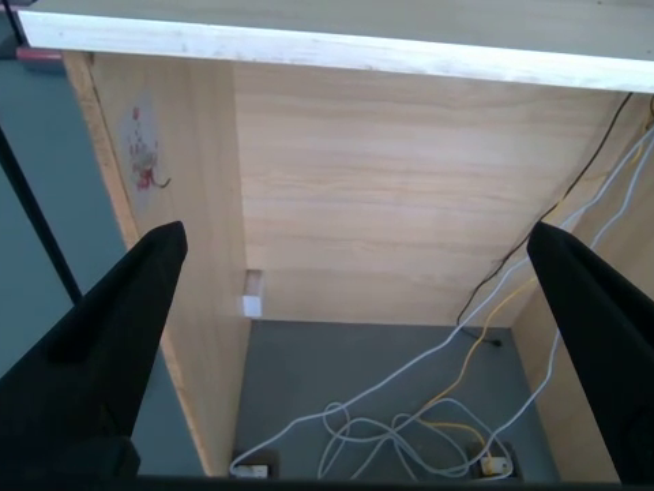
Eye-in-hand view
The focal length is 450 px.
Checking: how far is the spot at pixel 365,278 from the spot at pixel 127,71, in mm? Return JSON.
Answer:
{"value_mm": 840}
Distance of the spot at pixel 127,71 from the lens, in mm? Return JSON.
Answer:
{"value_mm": 324}
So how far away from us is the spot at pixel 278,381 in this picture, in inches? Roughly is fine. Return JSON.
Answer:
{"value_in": 43}
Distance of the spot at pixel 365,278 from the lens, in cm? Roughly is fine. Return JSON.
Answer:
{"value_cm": 111}
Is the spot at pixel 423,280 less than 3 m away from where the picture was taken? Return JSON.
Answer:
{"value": true}
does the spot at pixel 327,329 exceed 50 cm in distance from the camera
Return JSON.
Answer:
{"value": true}
